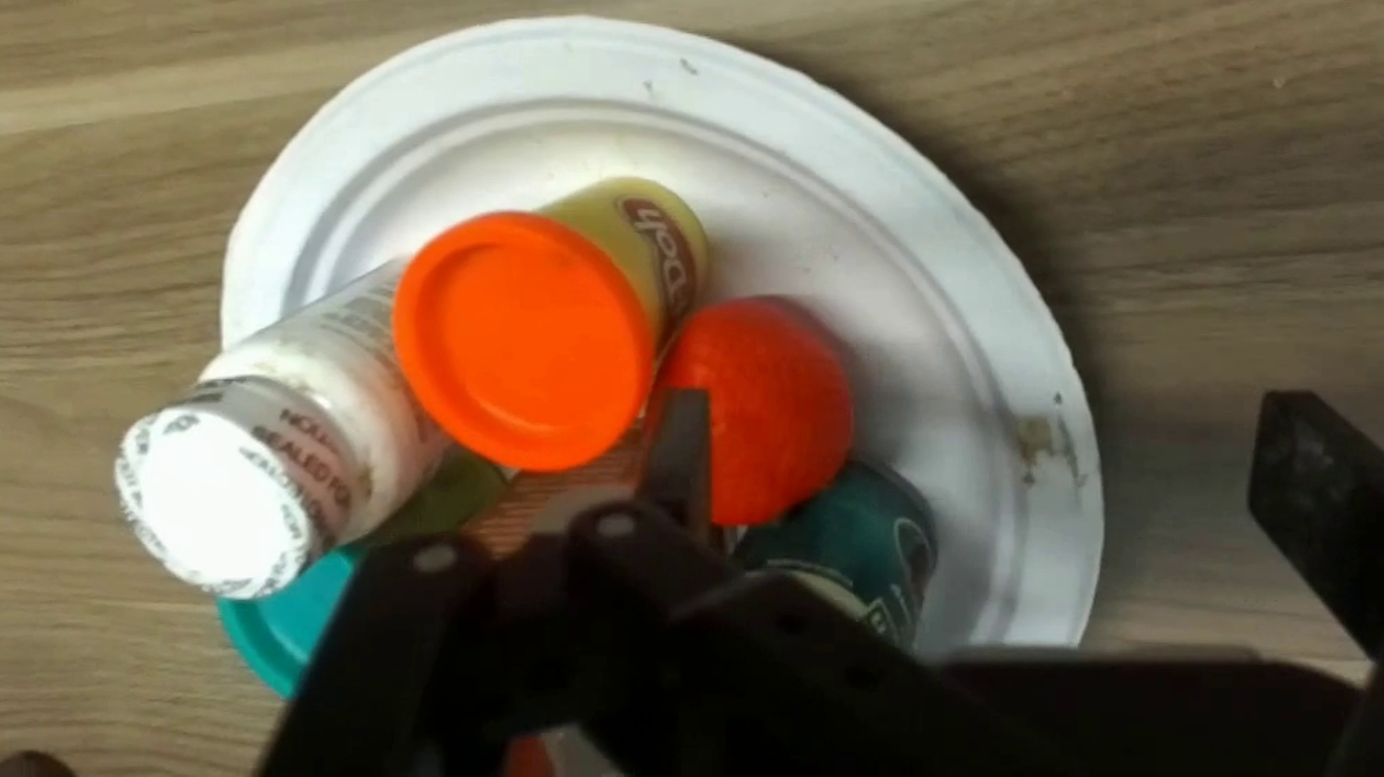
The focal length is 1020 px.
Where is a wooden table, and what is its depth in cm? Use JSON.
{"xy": [1359, 195], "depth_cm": 19.3}
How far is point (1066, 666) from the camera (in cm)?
9.5
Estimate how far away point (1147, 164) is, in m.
0.202
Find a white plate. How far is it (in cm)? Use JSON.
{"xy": [985, 291], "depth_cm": 19.8}
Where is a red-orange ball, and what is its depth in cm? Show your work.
Pixel: (776, 403)
Opposite edges: (729, 301), (802, 500)
Size in the image = √((802 - 729)² + (500 - 301)²) = 212 px
True size ≈ 4.3 cm
Depth = focal length · true size / size in the image = 1020 · 4.3 / 212 = 20.7 cm
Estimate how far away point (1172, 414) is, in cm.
21.8
